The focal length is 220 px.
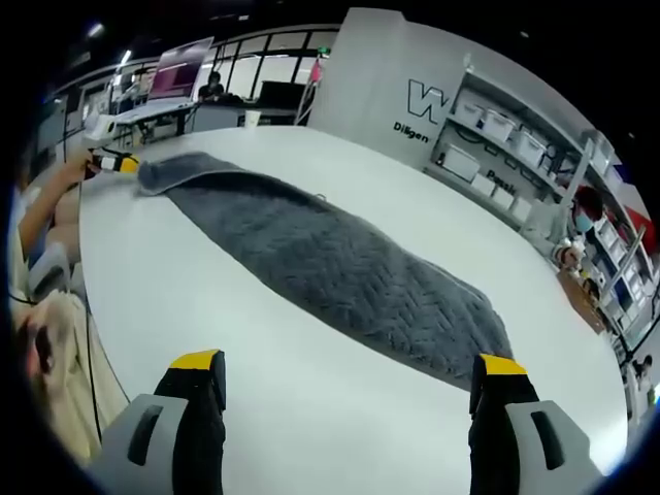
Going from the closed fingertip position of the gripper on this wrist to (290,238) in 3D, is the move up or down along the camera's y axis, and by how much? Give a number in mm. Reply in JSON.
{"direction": "up", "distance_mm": 78}

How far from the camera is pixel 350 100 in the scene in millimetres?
2271

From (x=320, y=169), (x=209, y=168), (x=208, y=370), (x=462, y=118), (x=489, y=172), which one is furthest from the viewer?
(x=489, y=172)

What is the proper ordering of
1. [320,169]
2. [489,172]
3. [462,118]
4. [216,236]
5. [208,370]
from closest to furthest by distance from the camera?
[208,370] → [216,236] → [320,169] → [462,118] → [489,172]

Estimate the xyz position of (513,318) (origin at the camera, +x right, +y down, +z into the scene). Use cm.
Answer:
(30.5, 10.9, 28.9)

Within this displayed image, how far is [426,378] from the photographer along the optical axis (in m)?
0.175

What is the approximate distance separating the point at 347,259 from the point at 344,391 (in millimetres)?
158

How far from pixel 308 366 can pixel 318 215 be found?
0.229 m

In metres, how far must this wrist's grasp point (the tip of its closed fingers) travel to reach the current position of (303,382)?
0.063

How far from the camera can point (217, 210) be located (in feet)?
0.888

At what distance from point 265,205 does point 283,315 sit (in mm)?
190

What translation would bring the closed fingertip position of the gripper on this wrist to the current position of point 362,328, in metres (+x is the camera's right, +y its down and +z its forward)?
(0.009, 0.013, 0.072)

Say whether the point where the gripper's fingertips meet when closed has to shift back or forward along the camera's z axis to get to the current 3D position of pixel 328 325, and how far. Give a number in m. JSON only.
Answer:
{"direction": "forward", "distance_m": 0.071}

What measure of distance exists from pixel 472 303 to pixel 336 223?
0.779 ft

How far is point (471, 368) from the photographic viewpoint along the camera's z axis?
18.9 cm

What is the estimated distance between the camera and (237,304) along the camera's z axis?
0.602ft

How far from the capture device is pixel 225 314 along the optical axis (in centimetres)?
17.2

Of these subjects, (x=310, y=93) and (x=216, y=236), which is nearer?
(x=216, y=236)

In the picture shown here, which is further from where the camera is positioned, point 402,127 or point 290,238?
point 402,127

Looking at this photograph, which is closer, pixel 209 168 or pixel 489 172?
pixel 209 168

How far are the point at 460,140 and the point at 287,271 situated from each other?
272.1cm

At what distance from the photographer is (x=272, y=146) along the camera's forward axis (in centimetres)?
60.8

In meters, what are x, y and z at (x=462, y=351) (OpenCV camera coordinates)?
(0.138, 0.107, 0.205)

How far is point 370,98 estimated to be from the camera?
2.200 meters

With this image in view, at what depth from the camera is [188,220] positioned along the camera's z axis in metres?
0.246

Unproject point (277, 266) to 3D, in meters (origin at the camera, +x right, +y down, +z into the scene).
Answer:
(-0.068, 0.010, 0.228)

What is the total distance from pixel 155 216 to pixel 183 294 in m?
0.167
